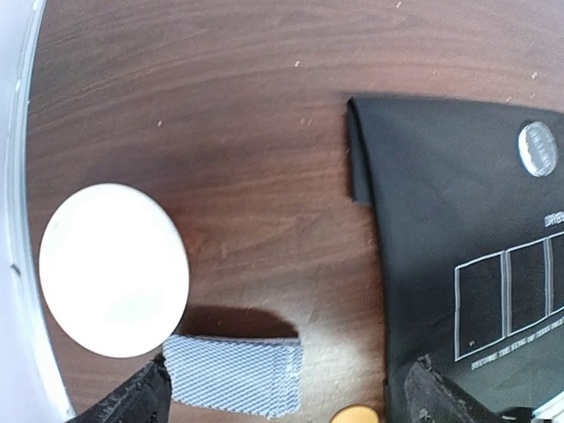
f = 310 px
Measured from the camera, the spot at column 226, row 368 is 207 millimeters away.
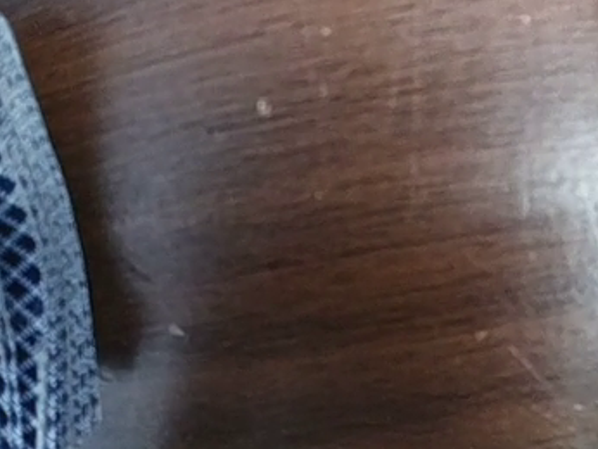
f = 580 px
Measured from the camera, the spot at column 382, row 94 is 64 millimeters away.
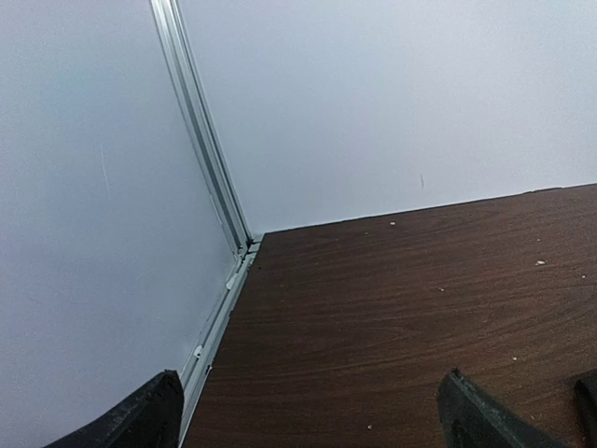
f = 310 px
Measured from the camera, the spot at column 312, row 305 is 329 millimeters away.
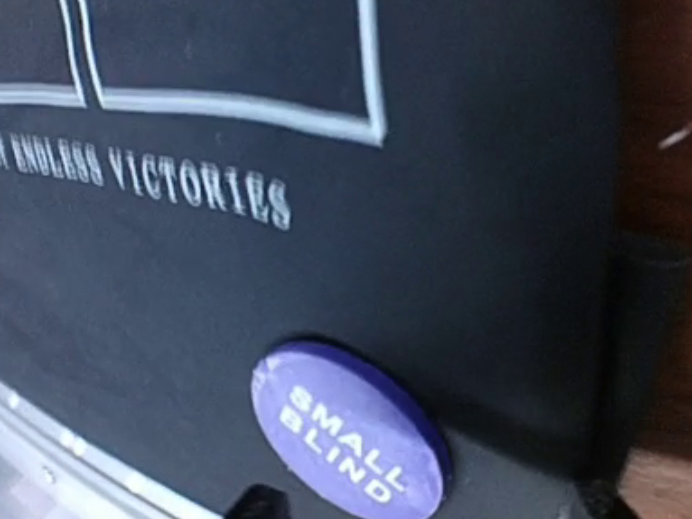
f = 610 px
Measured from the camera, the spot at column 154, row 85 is 105 millimeters away.
